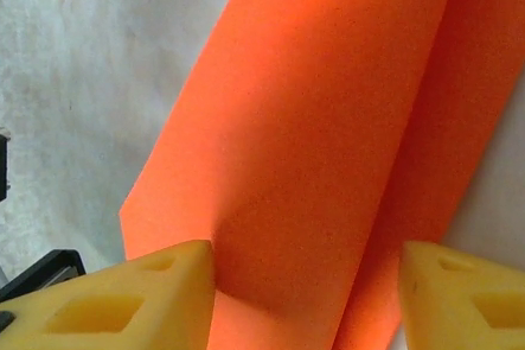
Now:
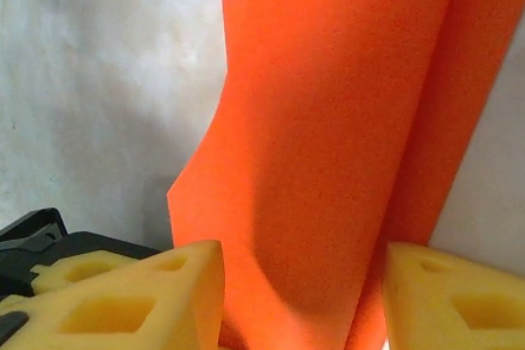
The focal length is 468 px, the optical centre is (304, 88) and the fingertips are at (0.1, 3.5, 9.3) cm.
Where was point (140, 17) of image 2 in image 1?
[201, 8]
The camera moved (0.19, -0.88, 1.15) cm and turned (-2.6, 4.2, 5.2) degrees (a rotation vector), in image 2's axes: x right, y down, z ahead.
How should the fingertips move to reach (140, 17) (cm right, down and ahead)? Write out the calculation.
Same point in image 1: (201, 8)
Lens distortion: small
Corrected for the turn = (201, 8) rotated by (2.6, -4.2, -5.2) degrees = (155, -4)
Disparity in y = -4 - 17 = -21 px
Pixels from centre = -4 - 88 = -92 px
Depth = (focal length * move down - pixels from centre * move ahead) / disparity = (468 * (-0.88) - (-92) * 1.15) / (-21) = (-411.84 - (-105.8)) / (-21) = -306.04 / (-21) = 14.6 cm
Right of the camera = (x - centre x) * depth / focal length = (140 - 304) * 14.6 / 468 = -5.1 cm
Down from the camera = (y - centre y) * depth / focal length = (17 - 88) * 14.6 / 468 = -2.2 cm
Offset = (right, down, depth) - fingertips = (-5.1, -2.2, 14.6) - (0.1, 3.5, 9.3) = (-5.2, -5.7, 5.3) cm
Between the fingers? no
